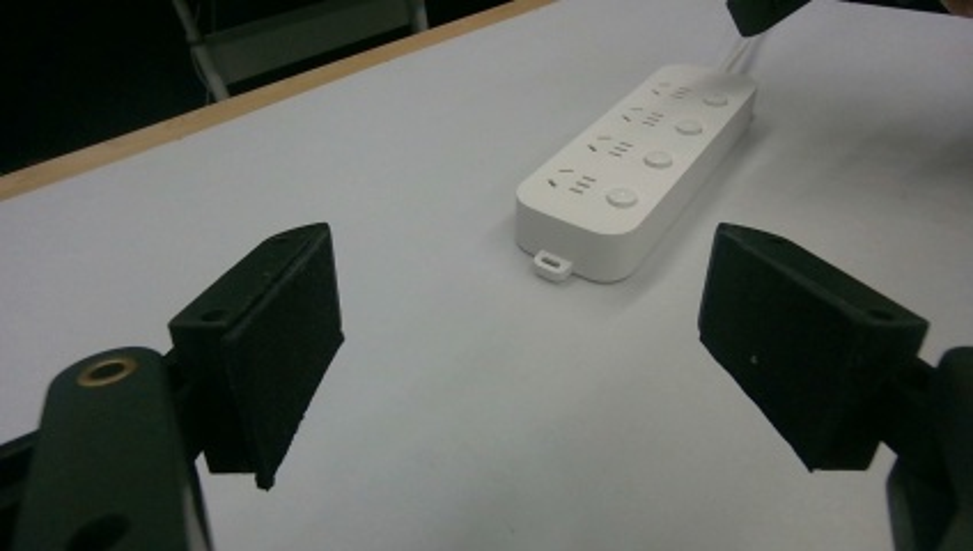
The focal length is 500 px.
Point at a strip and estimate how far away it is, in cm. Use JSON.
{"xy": [636, 173], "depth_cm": 26.7}
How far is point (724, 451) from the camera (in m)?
0.186
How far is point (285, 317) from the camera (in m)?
0.084
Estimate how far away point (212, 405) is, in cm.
7.2
